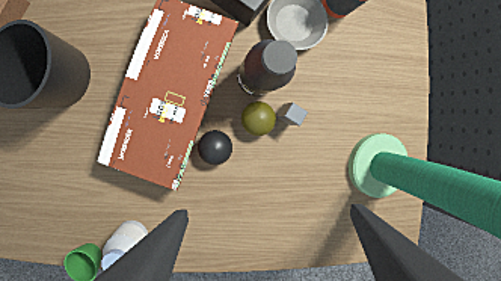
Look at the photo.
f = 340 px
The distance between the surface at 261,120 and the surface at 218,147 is 6.0 cm.
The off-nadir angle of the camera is 8 degrees.
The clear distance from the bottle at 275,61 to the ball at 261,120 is 0.8 cm.
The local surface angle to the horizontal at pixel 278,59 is 0 degrees.
